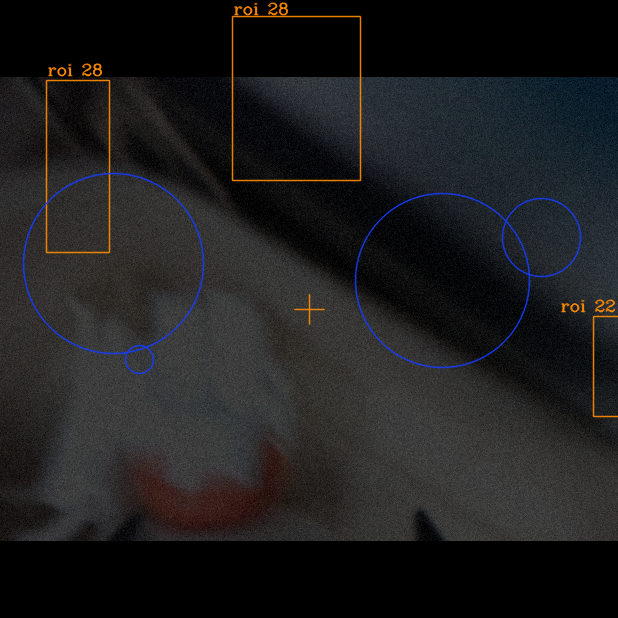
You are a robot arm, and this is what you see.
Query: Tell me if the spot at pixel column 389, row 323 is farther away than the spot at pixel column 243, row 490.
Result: no
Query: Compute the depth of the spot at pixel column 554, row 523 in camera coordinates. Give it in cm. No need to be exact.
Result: approximately 16 cm
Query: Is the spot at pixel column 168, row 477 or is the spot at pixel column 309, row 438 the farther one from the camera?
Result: the spot at pixel column 309, row 438
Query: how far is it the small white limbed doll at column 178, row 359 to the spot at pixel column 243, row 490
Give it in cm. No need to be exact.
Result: approximately 3 cm
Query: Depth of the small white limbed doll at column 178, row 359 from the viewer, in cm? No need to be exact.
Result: approximately 15 cm
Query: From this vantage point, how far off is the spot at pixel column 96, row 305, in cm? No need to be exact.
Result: approximately 15 cm
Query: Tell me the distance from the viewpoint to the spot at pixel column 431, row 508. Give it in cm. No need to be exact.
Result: approximately 17 cm
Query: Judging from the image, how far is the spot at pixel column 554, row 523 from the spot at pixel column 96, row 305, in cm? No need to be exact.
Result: approximately 13 cm
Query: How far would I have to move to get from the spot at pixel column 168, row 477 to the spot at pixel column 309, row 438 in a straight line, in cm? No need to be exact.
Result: approximately 4 cm
